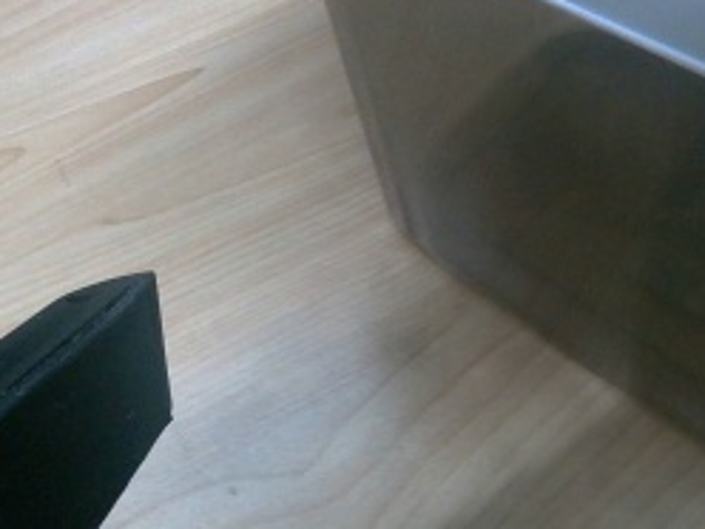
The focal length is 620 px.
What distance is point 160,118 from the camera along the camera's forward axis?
24.0 centimetres

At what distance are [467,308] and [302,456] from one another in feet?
0.207

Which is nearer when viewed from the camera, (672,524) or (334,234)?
(672,524)

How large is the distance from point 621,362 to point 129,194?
169 mm

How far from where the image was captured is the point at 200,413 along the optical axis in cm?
17.7

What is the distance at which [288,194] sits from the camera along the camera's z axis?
8.39 inches

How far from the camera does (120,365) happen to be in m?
0.081

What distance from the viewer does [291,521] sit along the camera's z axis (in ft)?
0.518

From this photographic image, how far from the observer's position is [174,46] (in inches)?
10.25

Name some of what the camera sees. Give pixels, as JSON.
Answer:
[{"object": "box wall", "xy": [660, 209]}]

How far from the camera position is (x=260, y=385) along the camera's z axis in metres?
0.179

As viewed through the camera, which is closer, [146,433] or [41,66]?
[146,433]

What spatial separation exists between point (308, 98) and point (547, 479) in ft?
0.518

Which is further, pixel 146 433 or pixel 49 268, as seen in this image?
pixel 49 268

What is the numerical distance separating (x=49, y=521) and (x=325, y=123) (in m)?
0.180

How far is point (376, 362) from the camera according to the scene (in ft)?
0.581

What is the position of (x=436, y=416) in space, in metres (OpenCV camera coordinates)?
(0.023, 0.042, 0.166)

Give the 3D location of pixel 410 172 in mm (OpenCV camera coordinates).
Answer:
(16, -24, 162)
